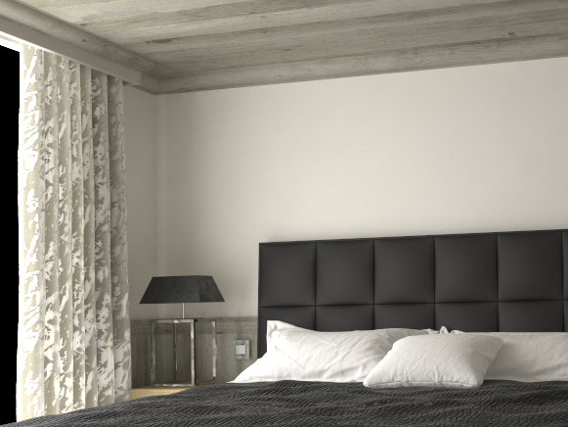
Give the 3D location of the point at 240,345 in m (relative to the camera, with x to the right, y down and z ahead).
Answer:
(-0.28, 0.88, 5.84)

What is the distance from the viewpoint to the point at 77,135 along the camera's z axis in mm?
5401

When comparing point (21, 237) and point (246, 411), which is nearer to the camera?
point (246, 411)

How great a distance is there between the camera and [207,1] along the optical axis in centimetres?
467

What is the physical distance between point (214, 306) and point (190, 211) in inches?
26.6

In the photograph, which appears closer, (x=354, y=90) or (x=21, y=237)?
(x=21, y=237)

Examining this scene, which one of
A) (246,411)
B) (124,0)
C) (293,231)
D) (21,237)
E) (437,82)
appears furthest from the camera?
(293,231)

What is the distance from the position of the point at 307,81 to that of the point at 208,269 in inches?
56.4

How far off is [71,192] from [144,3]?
3.99 feet

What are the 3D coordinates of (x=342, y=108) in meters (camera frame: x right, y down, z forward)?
(0.39, -0.69, 5.70)

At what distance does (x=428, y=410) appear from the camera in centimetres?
330

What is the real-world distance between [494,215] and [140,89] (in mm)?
2578

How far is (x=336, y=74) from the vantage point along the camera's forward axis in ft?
18.7

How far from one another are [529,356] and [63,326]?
2.65m

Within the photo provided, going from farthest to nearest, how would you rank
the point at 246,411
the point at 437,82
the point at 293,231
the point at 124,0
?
the point at 293,231
the point at 437,82
the point at 124,0
the point at 246,411

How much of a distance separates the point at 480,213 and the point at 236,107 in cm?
186

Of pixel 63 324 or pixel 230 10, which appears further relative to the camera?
pixel 63 324

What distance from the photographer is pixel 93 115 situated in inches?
220

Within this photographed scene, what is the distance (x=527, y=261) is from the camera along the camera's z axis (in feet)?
16.1

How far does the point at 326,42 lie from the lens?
209 inches

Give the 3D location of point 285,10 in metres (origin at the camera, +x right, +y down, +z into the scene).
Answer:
(0.02, -1.08, 4.75)

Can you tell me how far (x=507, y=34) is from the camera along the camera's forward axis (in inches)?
197

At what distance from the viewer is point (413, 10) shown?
4.65 meters
